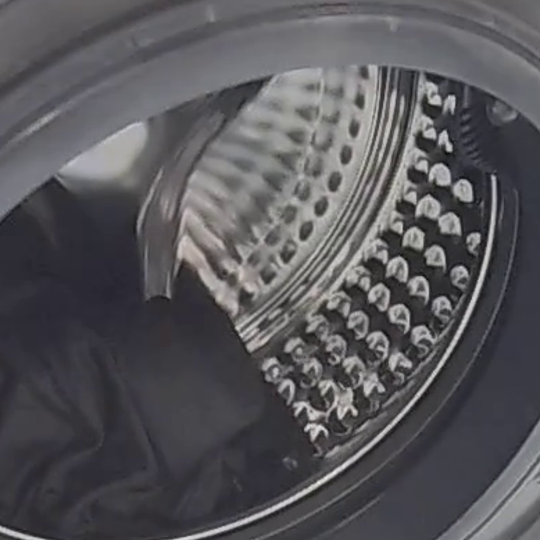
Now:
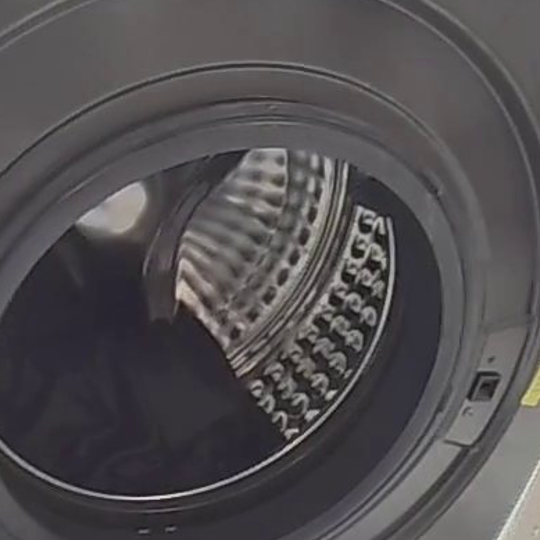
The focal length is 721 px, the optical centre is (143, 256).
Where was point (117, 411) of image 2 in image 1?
[99, 422]
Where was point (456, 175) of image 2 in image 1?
out of view
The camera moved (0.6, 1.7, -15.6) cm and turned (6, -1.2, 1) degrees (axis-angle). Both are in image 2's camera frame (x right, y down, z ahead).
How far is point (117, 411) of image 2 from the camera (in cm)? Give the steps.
In image 1: (99, 422)
Lens distortion: small
With the camera's turn undone = (99, 422) rotated by (-6, 1.2, -1) degrees = (117, 504)
Disparity in y = 504 − 411 = 93 px
Pixels from centre = 504 − 256 = 248 px
Depth = (focal length × move down − pixels from centre × move ahead) / disparity = (721 × 1.7 − 248 × (-15.6)) / 93 = (1225.7 − (-3868.8)) / 93 = 5094.5 / 93 = 54.8 cm
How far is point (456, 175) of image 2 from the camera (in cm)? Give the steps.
In image 1: out of view, so can't triangulate
Depth ≈ 37.9 cm
